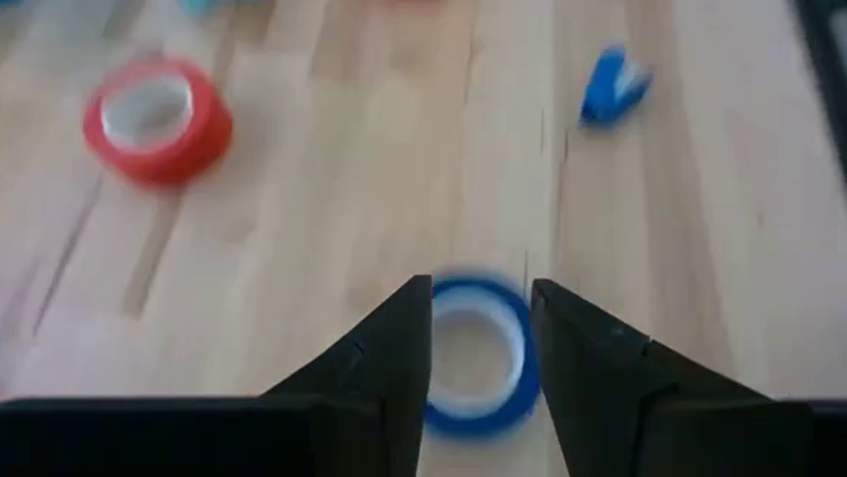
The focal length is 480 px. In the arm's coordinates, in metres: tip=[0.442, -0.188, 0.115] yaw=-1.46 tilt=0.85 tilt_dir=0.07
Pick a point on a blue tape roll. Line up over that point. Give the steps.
Blue tape roll: pixel (477, 363)
Spot straight below the gripper: (452, 375)
Offset right in the image ≈ 0.011 m
Offset up in the image ≈ 0.005 m
Image right, in the arm's axes = (cos(yaw), sin(yaw)) = (cos(-1.46), sin(-1.46)) = (0.111, -0.994)
Image up, in the arm's axes = (-sin(yaw), cos(yaw)) = (0.994, 0.111)
Move = offset right · image right + offset up · image up = 0.011 · (0.111, -0.994) + 0.005 · (0.994, 0.111) = (0.006, -0.010) m
New position = tip + move = (0.442, -0.188) + (0.006, -0.010) = (0.448, -0.198) m
Length of the move = √(0.006² + (-0.010)²) = 0.012 m
Already lined up (within 0.02 m)? 0.012 < 0.02, so yes
